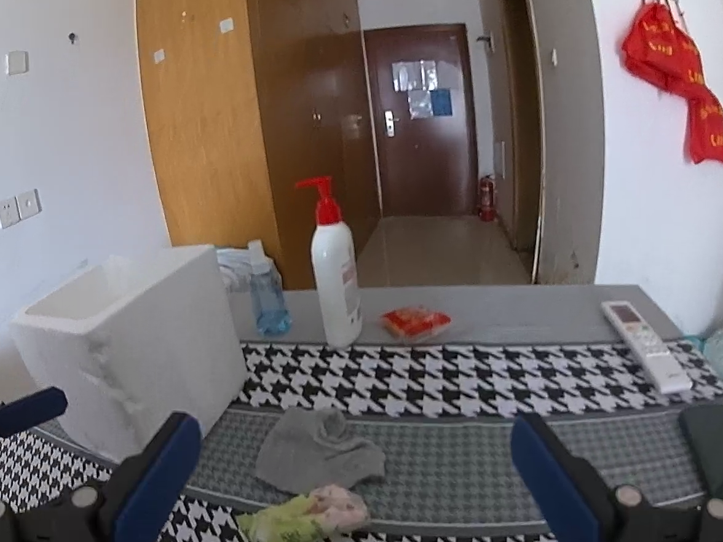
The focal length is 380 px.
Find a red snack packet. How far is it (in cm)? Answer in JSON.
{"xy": [410, 324], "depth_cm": 44.0}
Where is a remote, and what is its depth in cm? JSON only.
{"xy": [663, 369], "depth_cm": 29.5}
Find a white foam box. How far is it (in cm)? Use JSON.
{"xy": [137, 341], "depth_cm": 25.0}
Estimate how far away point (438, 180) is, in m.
3.601
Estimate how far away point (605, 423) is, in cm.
27.8
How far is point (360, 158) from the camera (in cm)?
298.8
